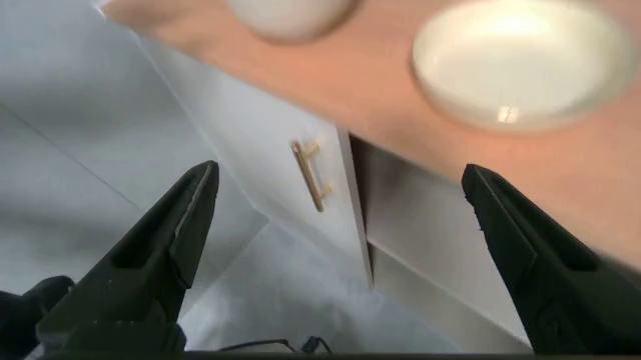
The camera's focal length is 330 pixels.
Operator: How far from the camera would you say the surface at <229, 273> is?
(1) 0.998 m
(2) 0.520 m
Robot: 1
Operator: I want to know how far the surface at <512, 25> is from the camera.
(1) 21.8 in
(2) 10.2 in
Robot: 2
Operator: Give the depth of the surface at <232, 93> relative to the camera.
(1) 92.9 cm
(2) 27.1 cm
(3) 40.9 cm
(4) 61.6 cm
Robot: 3
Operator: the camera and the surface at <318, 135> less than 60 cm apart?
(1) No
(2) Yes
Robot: 2
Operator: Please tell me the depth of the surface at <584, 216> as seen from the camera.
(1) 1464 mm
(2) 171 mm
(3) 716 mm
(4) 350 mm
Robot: 2
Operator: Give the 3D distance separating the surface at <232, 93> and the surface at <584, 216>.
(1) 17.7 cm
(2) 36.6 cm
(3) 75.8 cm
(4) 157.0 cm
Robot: 2
